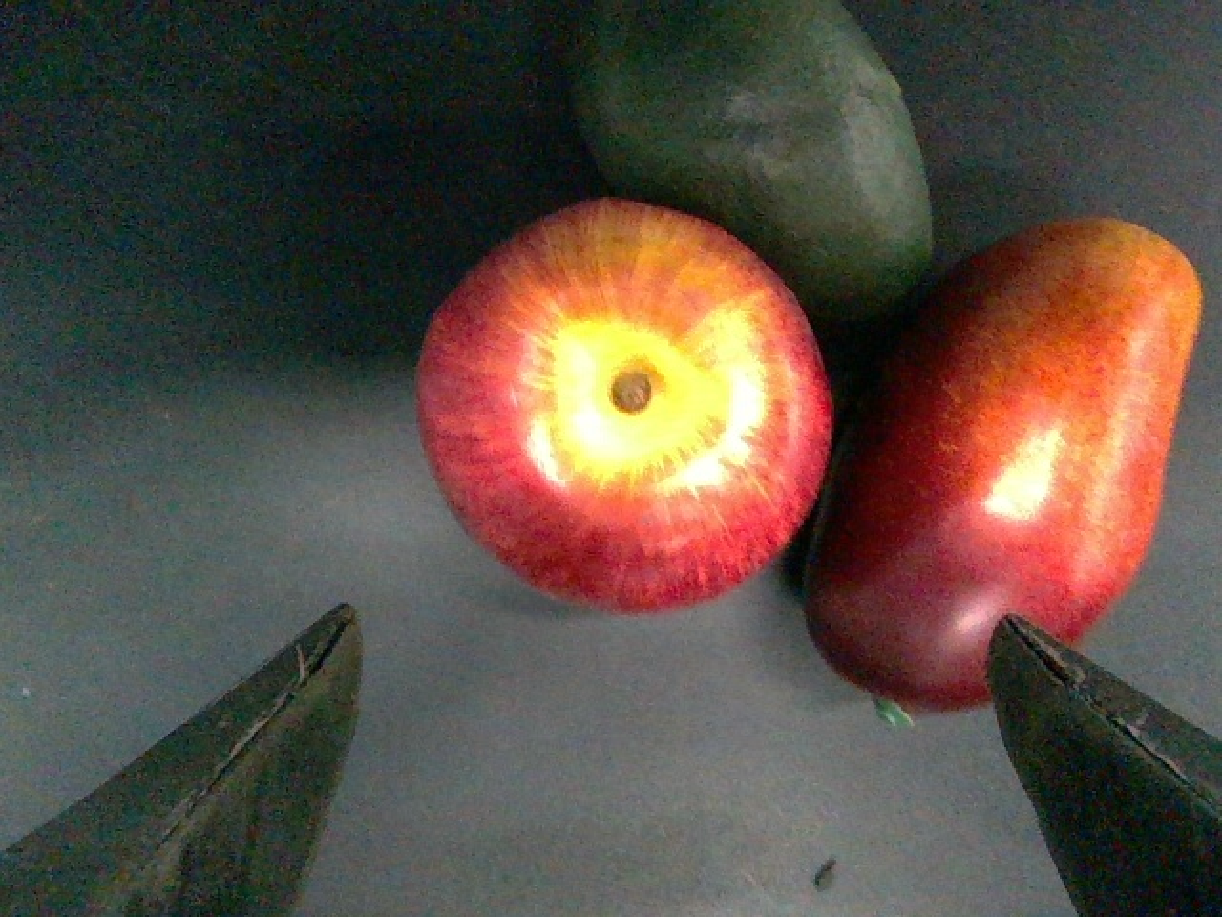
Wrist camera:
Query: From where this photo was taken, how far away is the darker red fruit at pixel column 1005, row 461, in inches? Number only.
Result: 6
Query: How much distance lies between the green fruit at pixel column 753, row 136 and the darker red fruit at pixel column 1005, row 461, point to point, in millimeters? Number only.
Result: 76
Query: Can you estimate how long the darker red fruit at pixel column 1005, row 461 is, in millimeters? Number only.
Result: 110
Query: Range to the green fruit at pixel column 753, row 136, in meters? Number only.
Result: 0.14
